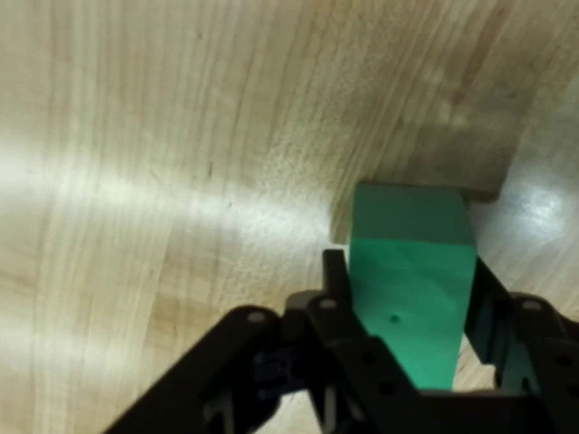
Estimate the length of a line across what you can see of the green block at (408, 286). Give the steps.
Physical span ≈ 3.6 cm
Edge pixels: (349, 282), (471, 291)
Span in pixels = √((471 − 349)² + (291 − 282)²) = 122 px
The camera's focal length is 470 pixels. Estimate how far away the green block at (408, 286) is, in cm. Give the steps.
Distance from the camera = focal length × physical span / span in pixels = 470 × 3.6 / 122 = 13.9 cm
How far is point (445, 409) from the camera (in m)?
0.089
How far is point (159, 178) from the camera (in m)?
0.180
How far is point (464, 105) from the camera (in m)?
0.154
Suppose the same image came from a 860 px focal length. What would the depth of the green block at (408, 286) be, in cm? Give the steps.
Distance from the camera = focal length × physical span / span in pixels = 860 × 3.6 / 122 = 25.4 cm
